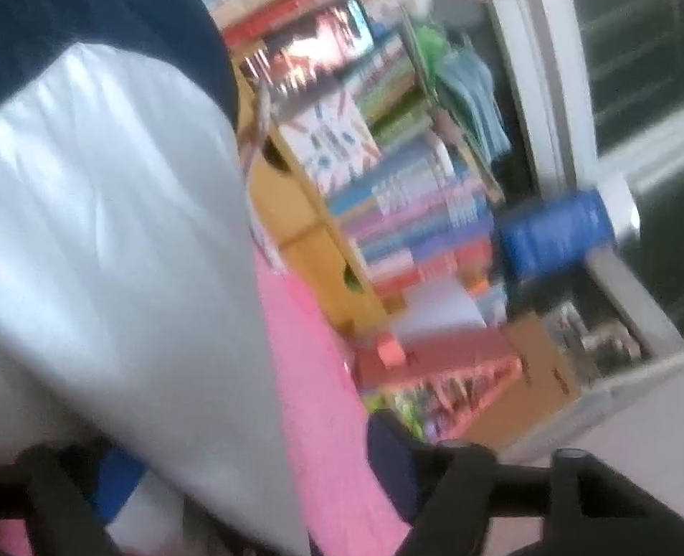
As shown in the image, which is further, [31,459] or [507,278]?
[507,278]

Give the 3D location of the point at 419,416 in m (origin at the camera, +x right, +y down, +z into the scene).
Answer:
(0.114, 0.194, 0.740)

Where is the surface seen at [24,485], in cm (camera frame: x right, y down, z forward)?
(-5.2, 3.5, 7.3)

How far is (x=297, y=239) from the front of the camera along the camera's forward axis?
0.684 metres

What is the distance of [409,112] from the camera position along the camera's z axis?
69.9 cm

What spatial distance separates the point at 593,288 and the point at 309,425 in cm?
74.7

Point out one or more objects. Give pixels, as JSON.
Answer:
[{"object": "garment", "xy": [13, 173]}]

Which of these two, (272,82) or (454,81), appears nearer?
(272,82)

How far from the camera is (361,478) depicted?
1.688ft

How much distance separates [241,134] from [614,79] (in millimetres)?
912

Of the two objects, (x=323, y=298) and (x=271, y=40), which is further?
(x=323, y=298)

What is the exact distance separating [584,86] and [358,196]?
0.523 metres

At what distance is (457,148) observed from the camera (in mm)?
753

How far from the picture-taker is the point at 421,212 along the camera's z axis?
775 millimetres

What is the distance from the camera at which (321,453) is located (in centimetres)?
42.2

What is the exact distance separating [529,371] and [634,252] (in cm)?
44.4

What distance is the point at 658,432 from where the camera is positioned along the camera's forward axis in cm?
73.7

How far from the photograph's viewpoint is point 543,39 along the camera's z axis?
0.802m
